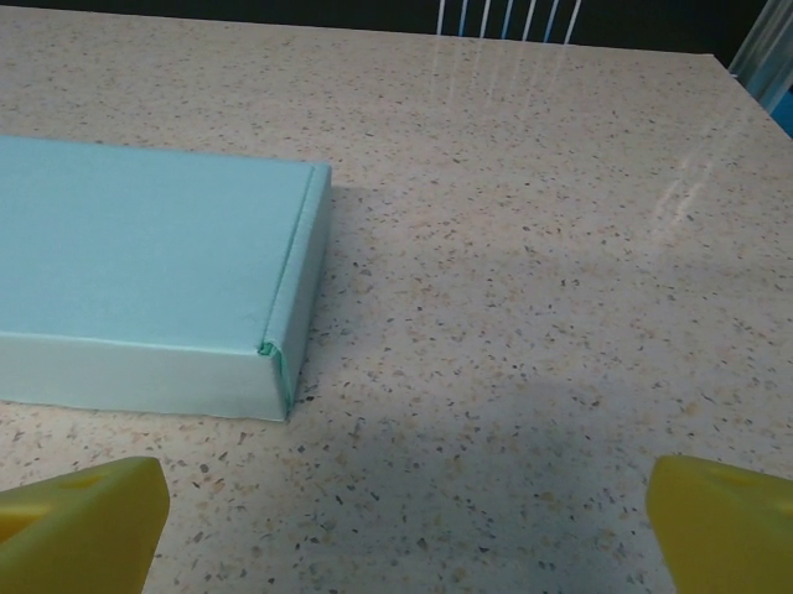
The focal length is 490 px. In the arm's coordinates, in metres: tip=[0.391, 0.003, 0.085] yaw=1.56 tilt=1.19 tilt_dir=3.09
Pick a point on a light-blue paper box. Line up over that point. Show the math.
Light-blue paper box: pixel (161, 271)
Going straight down, the gripper lands at: (386, 574)
Error right in the picture ≈ -0.080 m
Error up in the picture ≈ 0.082 m
Picture right, in the arm's axes = (cos(yaw), sin(yaw)) = (cos(1.56), sin(1.56)) = (0.011, 1.000)
Picture up, in the arm's axes = (-sin(yaw), cos(yaw)) = (-1.000, 0.011)
Move = error right × picture right + error up × picture up = -0.080 × (0.011, 1.000) + 0.082 × (-1.000, 0.011) = (-0.083, -0.079) m
Target = tip + move = (0.391, 0.003) + (-0.083, -0.079) = (0.308, -0.076) m
Distance to move = √((-0.083)² + (-0.079)²) = 0.115 m
Lined up before the move (within 0.02 m)? 0.115 ≥ 0.02, so no
